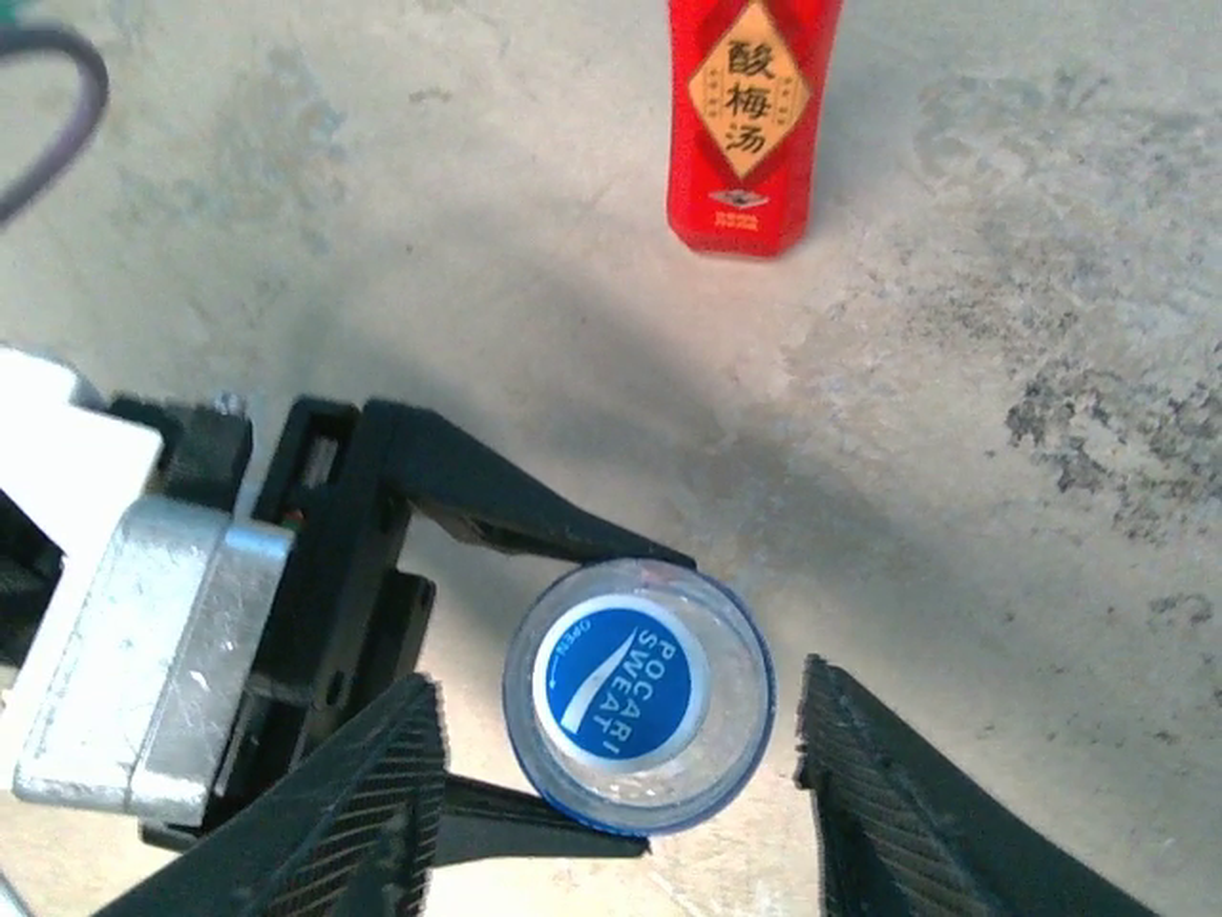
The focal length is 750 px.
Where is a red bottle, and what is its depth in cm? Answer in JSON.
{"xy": [749, 58], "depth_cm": 23.7}
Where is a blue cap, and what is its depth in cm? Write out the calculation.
Location: (621, 669)
Opposite edges: (620, 595), (620, 772)
Apparent span = 772 - 595 = 177 px
Physical span: about 2.9 cm
Depth = focal length * physical span / apparent span = 750 * 2.9 / 177 = 12.3 cm
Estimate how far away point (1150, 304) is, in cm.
31.5
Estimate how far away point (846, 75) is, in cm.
37.1
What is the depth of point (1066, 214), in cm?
33.4
